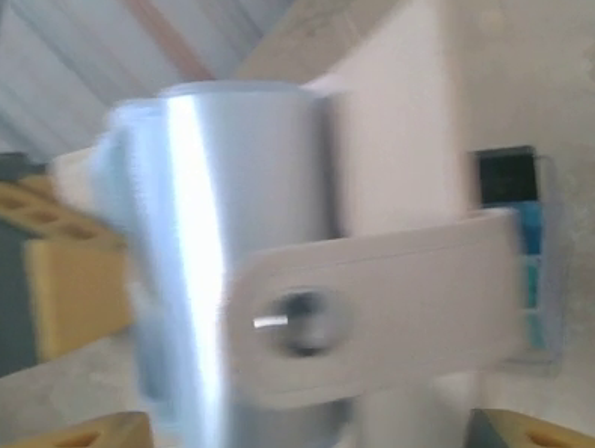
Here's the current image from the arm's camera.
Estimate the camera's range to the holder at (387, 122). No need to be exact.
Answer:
12 centimetres
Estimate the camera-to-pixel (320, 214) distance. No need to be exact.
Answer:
14 centimetres
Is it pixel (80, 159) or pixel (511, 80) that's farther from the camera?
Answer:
Pixel (511, 80)
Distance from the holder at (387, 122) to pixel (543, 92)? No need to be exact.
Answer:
42 centimetres
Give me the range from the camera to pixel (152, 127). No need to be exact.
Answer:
15 centimetres
